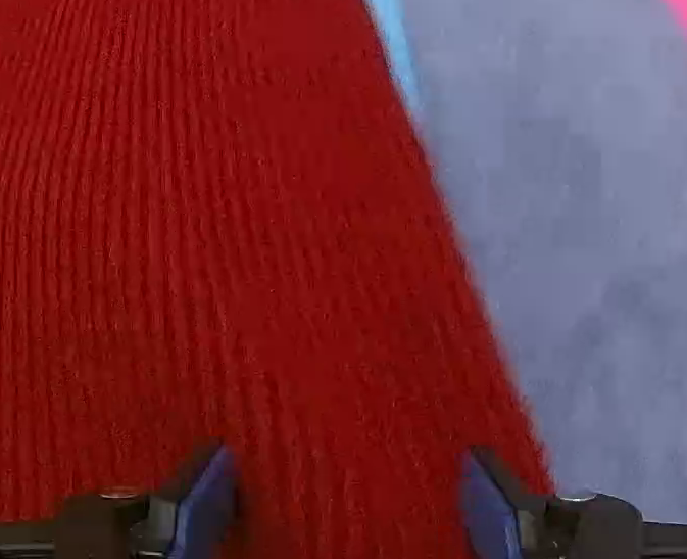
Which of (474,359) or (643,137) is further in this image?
(643,137)

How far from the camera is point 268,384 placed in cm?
18.9

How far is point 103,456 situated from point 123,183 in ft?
0.352

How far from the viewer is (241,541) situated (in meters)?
0.149

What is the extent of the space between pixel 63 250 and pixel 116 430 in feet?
0.250

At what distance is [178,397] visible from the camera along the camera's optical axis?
0.614ft

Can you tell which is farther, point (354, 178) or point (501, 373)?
point (354, 178)

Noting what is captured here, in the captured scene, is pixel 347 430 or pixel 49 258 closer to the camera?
pixel 347 430

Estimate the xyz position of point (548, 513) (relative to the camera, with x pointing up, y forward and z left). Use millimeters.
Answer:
(-31, 95, -27)

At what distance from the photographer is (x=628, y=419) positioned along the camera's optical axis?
0.654 feet

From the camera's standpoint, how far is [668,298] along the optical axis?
0.222 meters

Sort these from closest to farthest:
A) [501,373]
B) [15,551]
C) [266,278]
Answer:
1. [15,551]
2. [501,373]
3. [266,278]

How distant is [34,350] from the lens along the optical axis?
0.206 metres

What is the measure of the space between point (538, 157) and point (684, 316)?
77mm

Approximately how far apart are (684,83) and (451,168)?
11.3 cm

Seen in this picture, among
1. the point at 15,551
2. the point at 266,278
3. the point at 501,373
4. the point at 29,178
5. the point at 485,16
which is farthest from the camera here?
the point at 485,16

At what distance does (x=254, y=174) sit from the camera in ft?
0.797

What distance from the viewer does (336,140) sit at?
0.251 m

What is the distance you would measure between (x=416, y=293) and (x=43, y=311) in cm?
10.9

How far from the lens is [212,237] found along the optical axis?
0.228 meters

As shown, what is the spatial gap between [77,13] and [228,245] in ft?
0.543

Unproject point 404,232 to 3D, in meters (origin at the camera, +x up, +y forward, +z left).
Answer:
(0.014, 0.223, -0.018)

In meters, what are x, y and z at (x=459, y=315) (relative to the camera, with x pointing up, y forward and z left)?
(-0.010, 0.204, -0.031)
